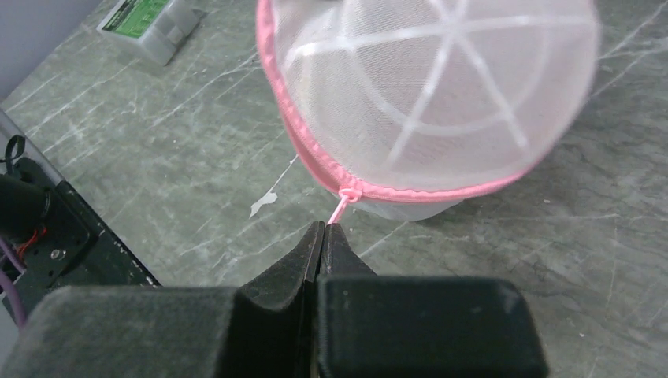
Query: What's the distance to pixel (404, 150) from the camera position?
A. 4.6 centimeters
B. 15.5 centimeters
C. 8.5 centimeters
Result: B
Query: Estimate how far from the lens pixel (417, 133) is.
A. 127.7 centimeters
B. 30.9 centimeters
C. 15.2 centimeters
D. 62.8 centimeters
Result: C
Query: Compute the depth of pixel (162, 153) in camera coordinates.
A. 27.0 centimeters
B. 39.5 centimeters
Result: B
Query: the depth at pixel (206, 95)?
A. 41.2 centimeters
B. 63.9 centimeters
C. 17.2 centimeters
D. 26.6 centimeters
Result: A
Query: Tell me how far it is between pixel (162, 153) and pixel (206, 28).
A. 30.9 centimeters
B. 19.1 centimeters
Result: B
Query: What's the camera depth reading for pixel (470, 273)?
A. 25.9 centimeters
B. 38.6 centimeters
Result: A
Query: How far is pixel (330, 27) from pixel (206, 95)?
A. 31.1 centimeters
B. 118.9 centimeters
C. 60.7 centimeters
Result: A
